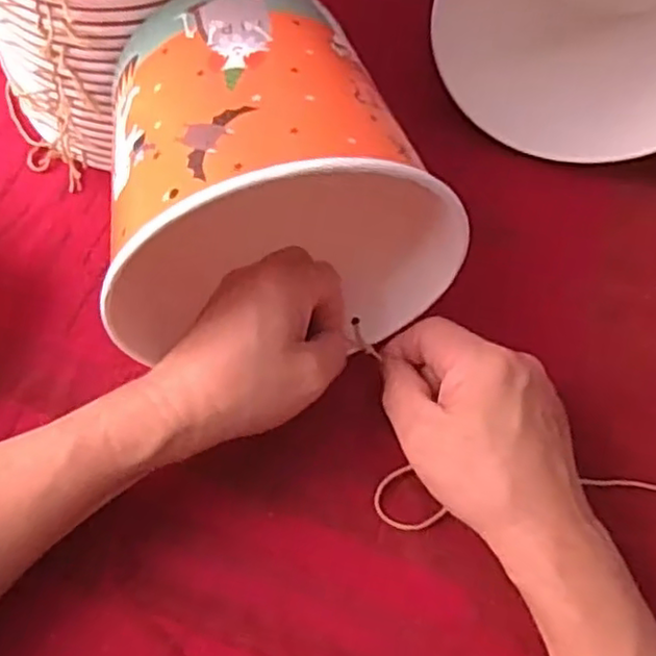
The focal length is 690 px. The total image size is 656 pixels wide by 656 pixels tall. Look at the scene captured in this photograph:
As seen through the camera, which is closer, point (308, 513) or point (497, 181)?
point (308, 513)

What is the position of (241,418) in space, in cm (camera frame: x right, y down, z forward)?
(-4.2, 4.1, 30.4)

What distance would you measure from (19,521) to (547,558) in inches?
8.74

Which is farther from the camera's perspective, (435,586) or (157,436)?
(435,586)

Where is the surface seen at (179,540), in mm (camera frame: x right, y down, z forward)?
(-78, 110, 338)

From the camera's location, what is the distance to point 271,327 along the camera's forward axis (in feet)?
1.012

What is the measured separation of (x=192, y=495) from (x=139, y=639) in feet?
0.245

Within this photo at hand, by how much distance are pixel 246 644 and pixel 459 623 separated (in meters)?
0.106

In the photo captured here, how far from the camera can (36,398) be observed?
0.362 meters

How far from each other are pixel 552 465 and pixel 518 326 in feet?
0.427

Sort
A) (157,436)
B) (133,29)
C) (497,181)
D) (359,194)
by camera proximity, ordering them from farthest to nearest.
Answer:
(497,181) > (359,194) > (133,29) > (157,436)

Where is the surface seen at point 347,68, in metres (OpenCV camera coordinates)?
(0.005, -0.113, 0.312)

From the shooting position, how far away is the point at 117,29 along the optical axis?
1.089 ft

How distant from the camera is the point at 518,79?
465mm

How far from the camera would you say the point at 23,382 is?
364 millimetres

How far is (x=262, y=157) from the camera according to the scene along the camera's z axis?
26.0 centimetres

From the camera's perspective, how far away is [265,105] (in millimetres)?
276

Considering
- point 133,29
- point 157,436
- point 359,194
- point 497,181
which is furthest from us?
point 497,181

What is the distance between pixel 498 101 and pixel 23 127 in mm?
304

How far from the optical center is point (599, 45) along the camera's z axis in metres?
0.470

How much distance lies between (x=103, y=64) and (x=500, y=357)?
0.243 meters

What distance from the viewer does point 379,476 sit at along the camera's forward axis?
36.5 centimetres
